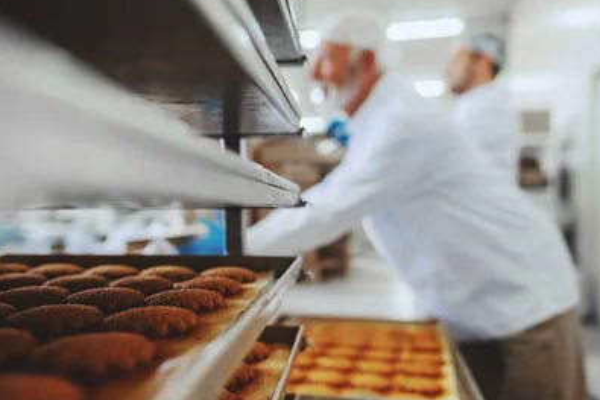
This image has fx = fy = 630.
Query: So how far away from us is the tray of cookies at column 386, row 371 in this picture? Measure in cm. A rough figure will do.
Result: approx. 150 centimeters
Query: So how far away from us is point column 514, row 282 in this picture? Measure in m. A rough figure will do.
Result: approx. 1.83 meters
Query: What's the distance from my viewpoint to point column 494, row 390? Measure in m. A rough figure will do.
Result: approx. 1.94 meters
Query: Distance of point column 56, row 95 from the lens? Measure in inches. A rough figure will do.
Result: approx. 18 inches
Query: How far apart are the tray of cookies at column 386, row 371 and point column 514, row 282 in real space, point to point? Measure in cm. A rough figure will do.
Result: approx. 58 centimeters
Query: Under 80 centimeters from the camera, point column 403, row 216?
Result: no
